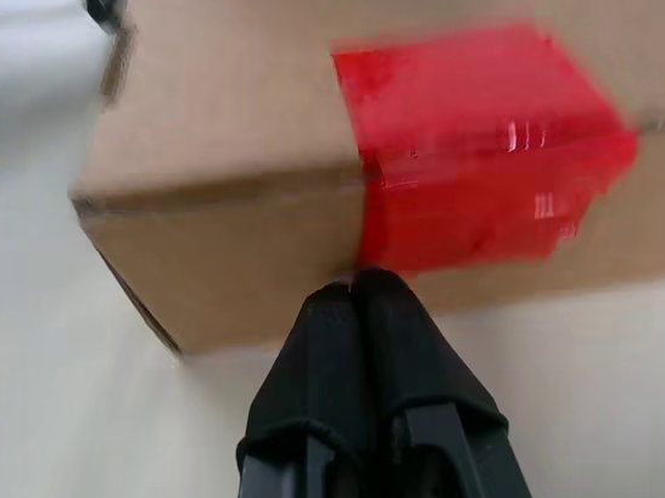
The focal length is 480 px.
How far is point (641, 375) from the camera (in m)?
0.104
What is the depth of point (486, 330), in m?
0.109
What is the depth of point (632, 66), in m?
0.083
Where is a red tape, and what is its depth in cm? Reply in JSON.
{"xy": [490, 143], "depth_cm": 7.4}
